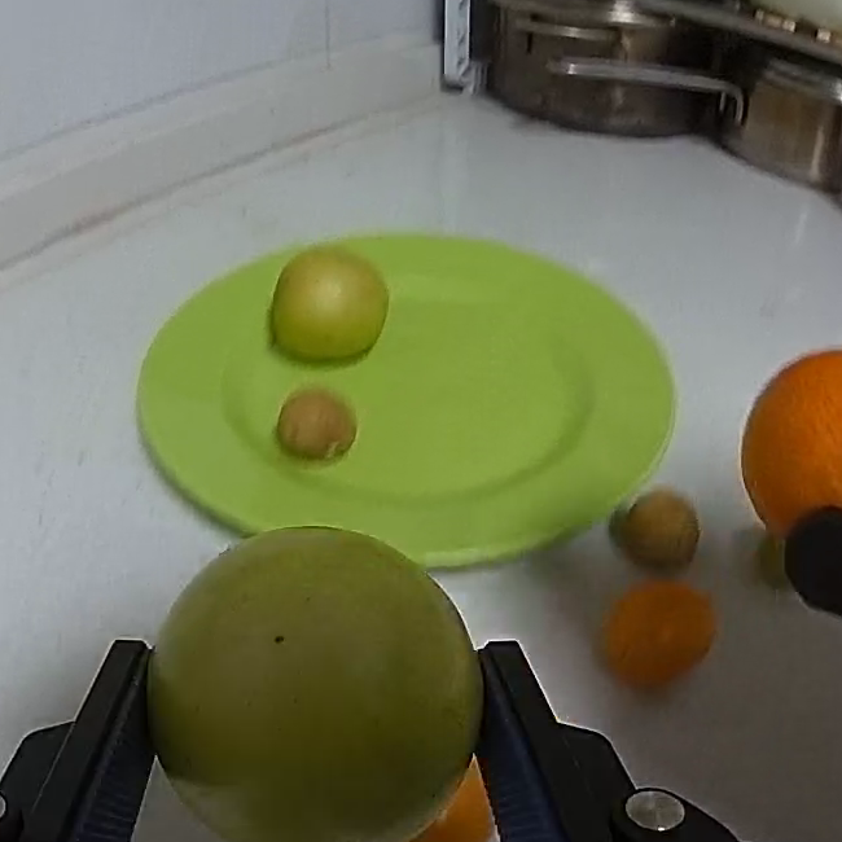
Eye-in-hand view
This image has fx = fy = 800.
Please work out how wide the yellow-green fruit at pixel column 333, row 292 is.

0.048 m

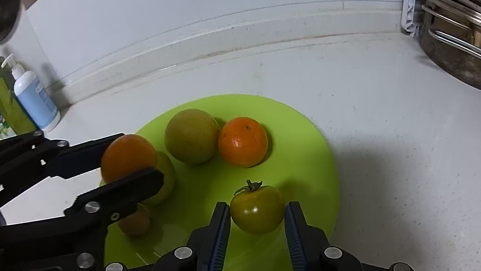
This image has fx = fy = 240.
Please work out how wide the green tomato at pixel column 257, row 207 is.

0.028 m

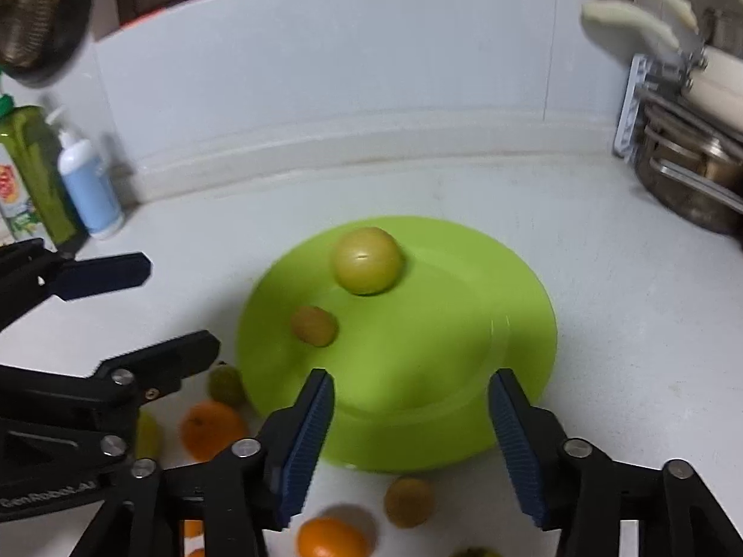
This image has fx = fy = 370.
Please work out how wide the big yellow-green fruit at pixel column 367, row 256 is.

0.050 m

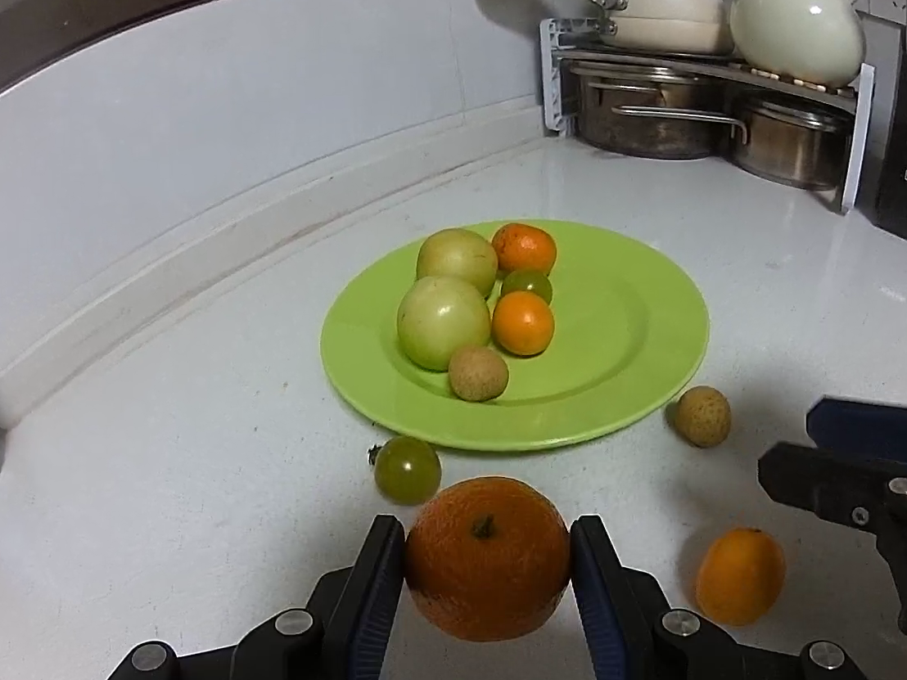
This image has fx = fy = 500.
Please work out how wide the brown fruit at pixel column 489, row 544 is.

0.036 m

